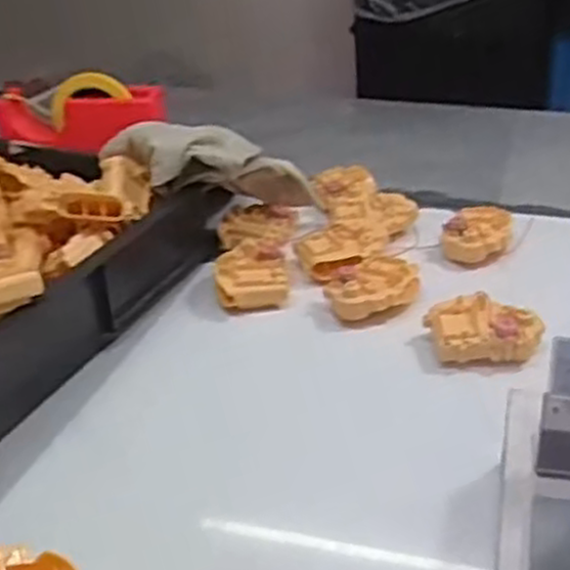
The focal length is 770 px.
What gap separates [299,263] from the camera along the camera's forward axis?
83.0cm

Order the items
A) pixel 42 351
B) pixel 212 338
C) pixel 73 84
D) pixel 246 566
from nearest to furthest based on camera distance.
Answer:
pixel 246 566
pixel 42 351
pixel 212 338
pixel 73 84

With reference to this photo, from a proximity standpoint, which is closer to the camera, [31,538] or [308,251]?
[31,538]

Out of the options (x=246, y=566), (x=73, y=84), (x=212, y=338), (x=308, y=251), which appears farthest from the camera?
(x=73, y=84)

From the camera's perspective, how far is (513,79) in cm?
223.7

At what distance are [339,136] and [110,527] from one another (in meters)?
0.910

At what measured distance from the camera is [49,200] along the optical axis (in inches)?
28.87

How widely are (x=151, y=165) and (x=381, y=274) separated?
9.51 inches

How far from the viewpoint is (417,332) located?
28.24 inches

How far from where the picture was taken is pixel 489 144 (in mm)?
1171

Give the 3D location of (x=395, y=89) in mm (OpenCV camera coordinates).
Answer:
(321, -539, 2286)

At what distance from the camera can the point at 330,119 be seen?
4.649ft

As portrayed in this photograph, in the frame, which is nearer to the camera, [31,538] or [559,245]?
[31,538]

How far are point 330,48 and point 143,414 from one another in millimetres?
2193

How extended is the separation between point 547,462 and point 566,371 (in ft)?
0.182

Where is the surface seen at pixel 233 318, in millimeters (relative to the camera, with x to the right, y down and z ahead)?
(-48, 36, 767)

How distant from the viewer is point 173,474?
607 millimetres

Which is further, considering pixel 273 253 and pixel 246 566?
pixel 273 253

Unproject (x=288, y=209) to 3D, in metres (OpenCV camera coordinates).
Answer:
(0.006, -0.080, 0.896)

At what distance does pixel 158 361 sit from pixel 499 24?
179.6cm

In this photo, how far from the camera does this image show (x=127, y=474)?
1.971ft

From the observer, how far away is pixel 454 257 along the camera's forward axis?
2.714 feet

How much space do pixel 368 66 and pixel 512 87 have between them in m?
0.409
